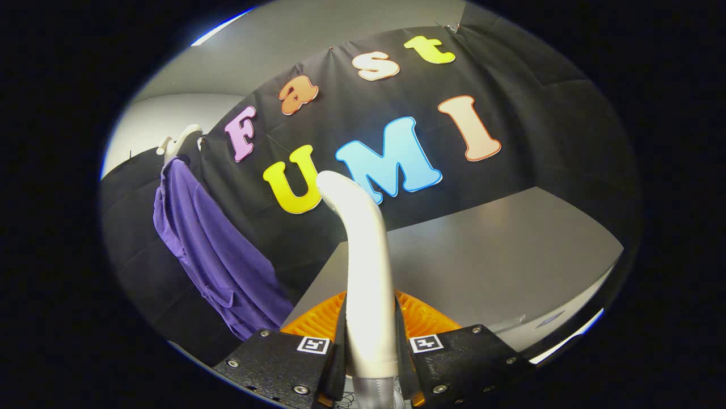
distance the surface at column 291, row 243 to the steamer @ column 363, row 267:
65.2 centimeters.
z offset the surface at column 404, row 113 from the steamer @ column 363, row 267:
34.3 centimeters.
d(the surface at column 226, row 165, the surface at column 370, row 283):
90.4 centimeters.
